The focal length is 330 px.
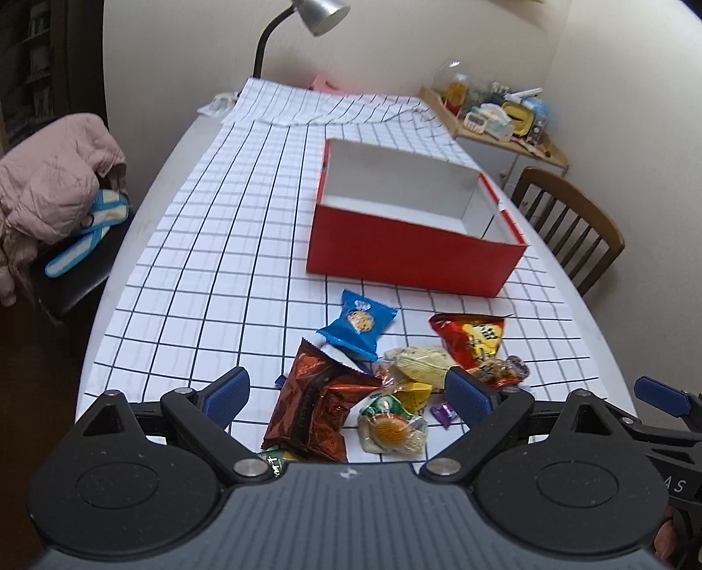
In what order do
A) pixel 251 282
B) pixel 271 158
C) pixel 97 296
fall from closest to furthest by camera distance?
pixel 251 282, pixel 271 158, pixel 97 296

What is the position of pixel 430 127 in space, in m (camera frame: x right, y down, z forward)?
(0.271, -0.534, 0.950)

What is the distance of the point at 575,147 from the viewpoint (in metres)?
1.038

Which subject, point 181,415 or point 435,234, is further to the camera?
point 435,234

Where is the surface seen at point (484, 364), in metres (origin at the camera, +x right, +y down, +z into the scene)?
(0.140, 0.074, 0.310)

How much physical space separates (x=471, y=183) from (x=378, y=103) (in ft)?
2.074

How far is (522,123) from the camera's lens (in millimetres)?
1096

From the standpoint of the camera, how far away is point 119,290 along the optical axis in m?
0.348

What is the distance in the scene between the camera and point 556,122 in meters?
1.108

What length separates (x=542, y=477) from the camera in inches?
1.95

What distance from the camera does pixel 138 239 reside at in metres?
0.414

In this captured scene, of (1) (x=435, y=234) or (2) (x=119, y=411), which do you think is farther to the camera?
(1) (x=435, y=234)

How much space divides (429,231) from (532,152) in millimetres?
1037

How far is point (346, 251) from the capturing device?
0.401 m

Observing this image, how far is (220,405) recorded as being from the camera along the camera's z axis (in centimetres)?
10.8

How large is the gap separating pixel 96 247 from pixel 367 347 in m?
0.908

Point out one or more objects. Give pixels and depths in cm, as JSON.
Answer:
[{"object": "blue cookie packet", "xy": [359, 324], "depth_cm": 34.6}, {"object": "brown foil packet", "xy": [315, 403], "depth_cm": 25.5}]

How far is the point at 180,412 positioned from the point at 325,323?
11.94 inches
